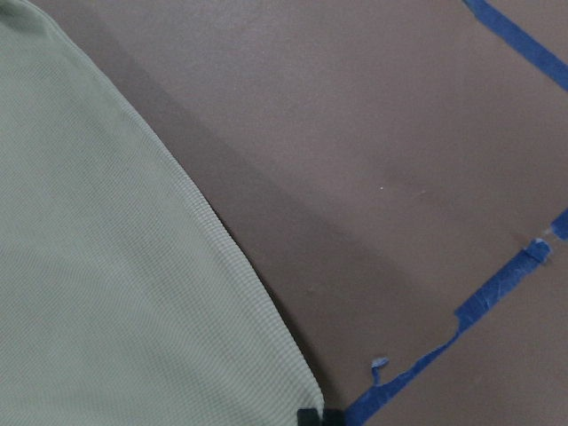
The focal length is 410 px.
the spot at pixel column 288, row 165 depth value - 22.3 cm.
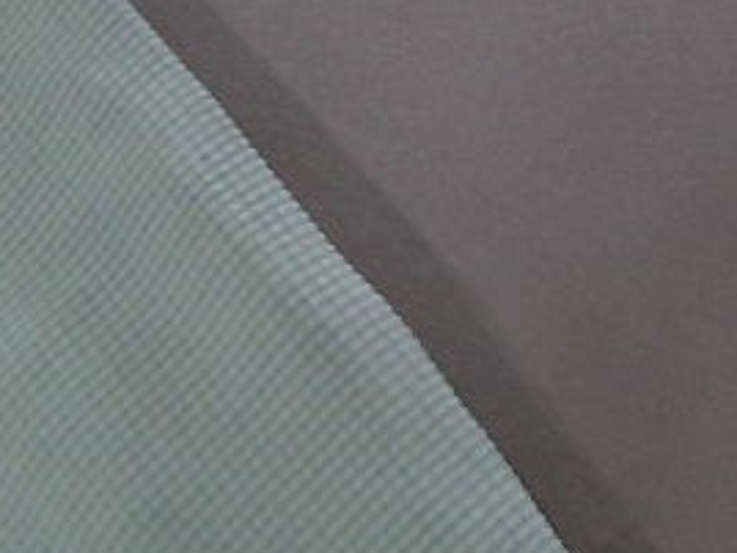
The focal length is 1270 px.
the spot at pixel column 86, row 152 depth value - 19.6 cm.
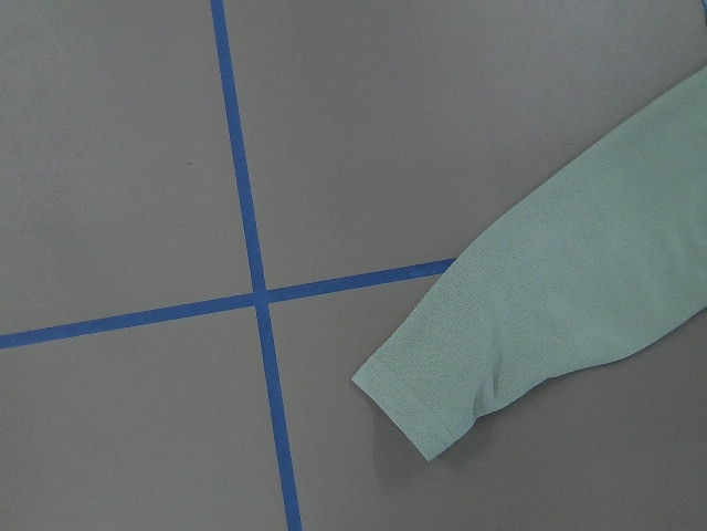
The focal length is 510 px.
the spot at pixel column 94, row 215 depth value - 39.2 cm.
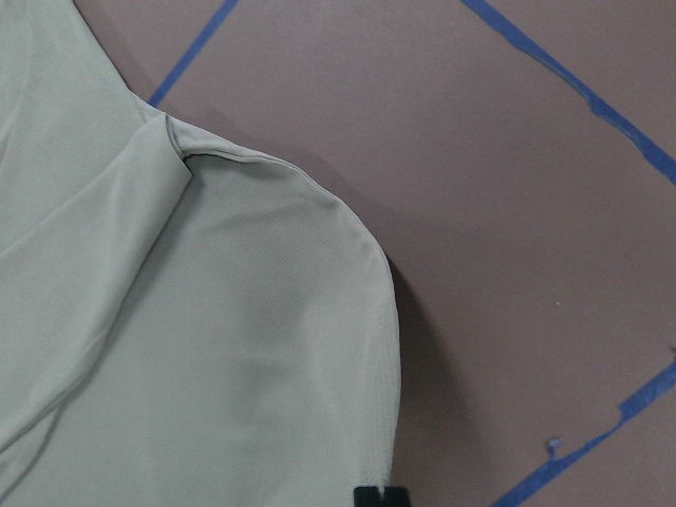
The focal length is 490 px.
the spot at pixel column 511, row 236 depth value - 31.6 cm.
